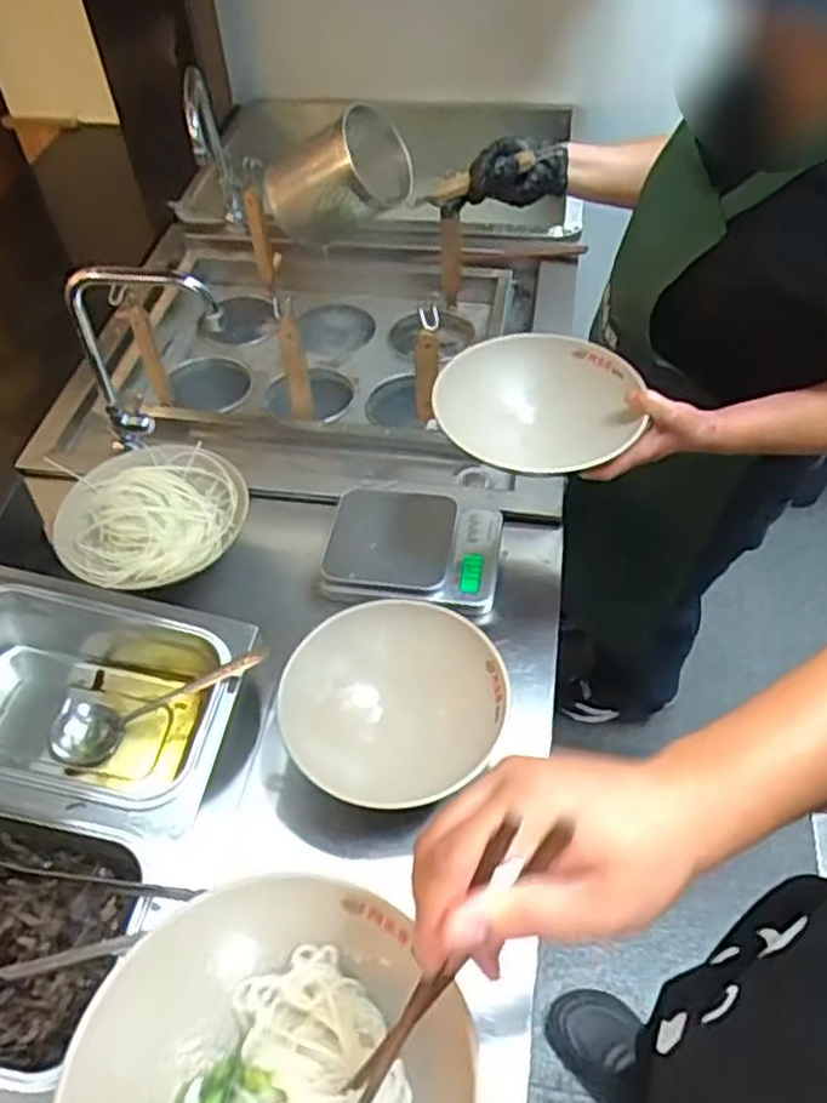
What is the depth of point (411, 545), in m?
0.892
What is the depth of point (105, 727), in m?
0.700
